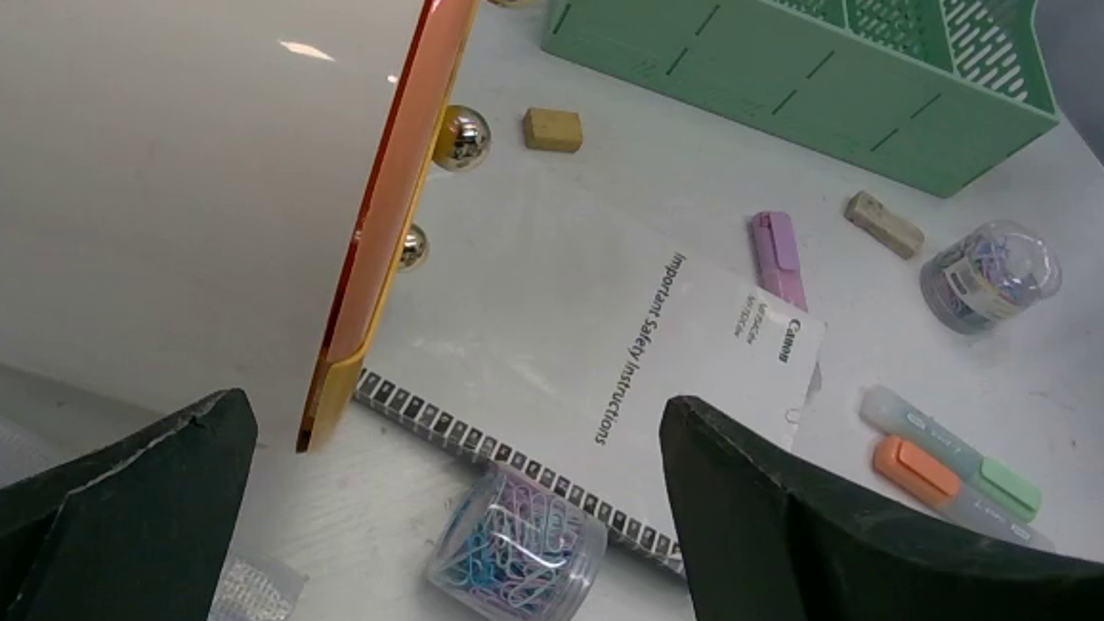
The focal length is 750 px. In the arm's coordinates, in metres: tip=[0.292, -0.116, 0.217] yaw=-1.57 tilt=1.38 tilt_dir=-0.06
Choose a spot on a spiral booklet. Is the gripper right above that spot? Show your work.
Spiral booklet: at (535, 348)
Going straight down, the gripper lands at: (325, 575)
Offset right in the image ≈ 0.094 m
Offset up in the image ≈ 0.115 m
Image right, in the arm's axes = (cos(yaw), sin(yaw)) = (cos(-1.57), sin(-1.57)) = (0.001, -1.000)
Image up, in the arm's axes = (-sin(yaw), cos(yaw)) = (1.000, 0.001)
Move = offset right * image right + offset up * image up = 0.094 * (0.001, -1.000) + 0.115 * (1.000, 0.001) = (0.115, -0.094) m
Goal = tip + move = (0.292, -0.116) + (0.115, -0.094) = (0.407, -0.210) m
Length of the move = sqrt(0.115^2 + (-0.094)^2) = 0.149 m
Lined up (within 0.02 m)? 0.149 >= 0.02, so no
